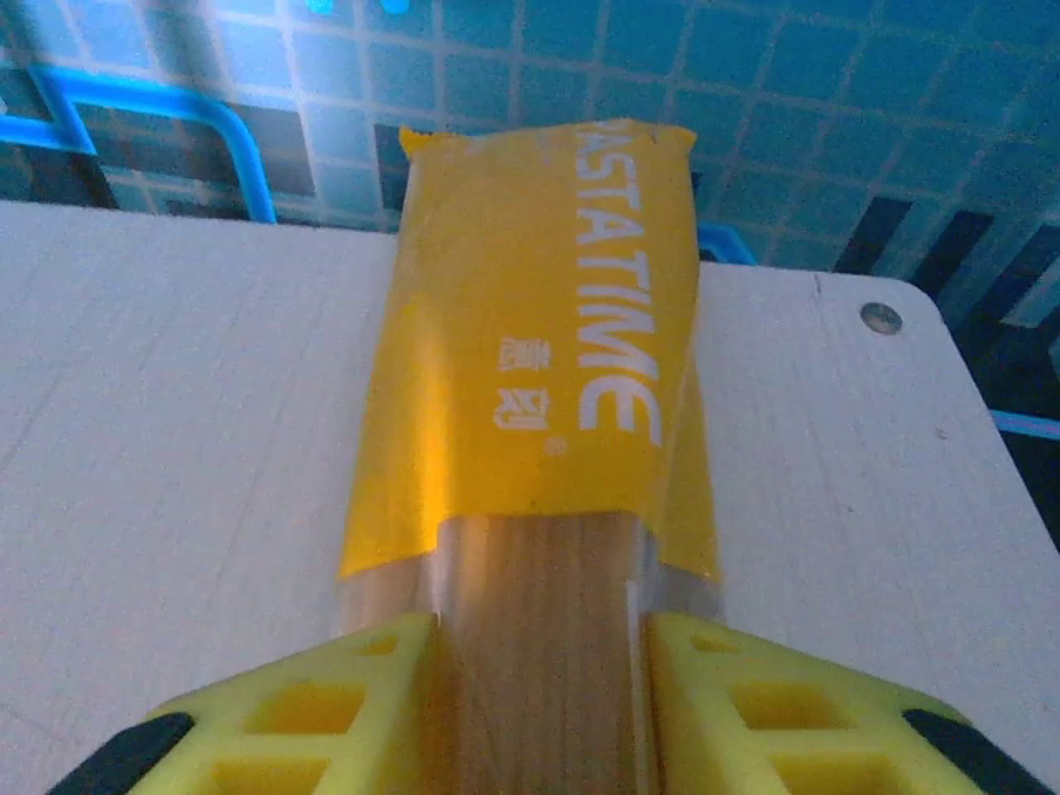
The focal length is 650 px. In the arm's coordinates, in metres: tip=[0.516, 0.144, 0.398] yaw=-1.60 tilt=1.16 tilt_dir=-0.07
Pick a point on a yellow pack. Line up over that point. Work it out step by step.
Yellow pack: pixel (529, 383)
Where the gripper would land: (542, 645)
Gap right in the picture ≈ -0.002 m
Gap up in the picture ≈ 0.050 m
Picture right, in the arm's axes = (cos(yaw), sin(yaw)) = (cos(-1.60), sin(-1.60)) = (-0.029, -1.000)
Picture up, in the arm's axes = (-sin(yaw), cos(yaw)) = (1.000, -0.029)
Move = gap right × picture right + gap up × picture up = -0.002 × (-0.029, -1.000) + 0.050 × (1.000, -0.029) = (0.050, 0.001) m
Goal = tip + move = (0.516, 0.144) + (0.050, 0.001) = (0.566, 0.145) m
Length of the move = √(0.050² + 0.001²) = 0.050 m
Lined up to begin with (within 0.02 m)? 0.050 ≥ 0.02, so no
